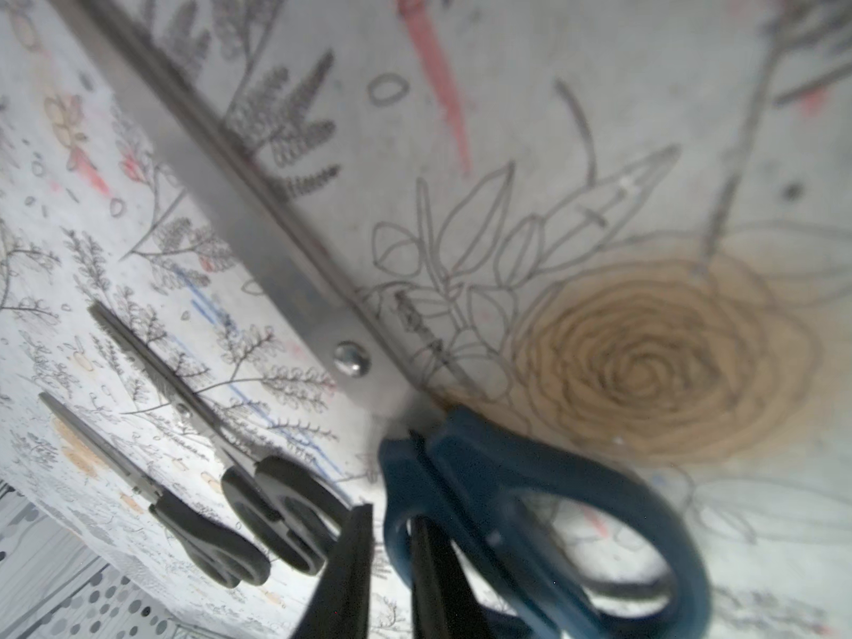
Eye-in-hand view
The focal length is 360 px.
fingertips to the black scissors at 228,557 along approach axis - 0.053 metres
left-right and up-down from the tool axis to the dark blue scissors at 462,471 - 0.015 metres right, then 0.026 metres up
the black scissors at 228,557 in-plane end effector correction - 0.087 metres left, then 0.101 metres down
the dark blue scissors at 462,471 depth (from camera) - 0.077 metres
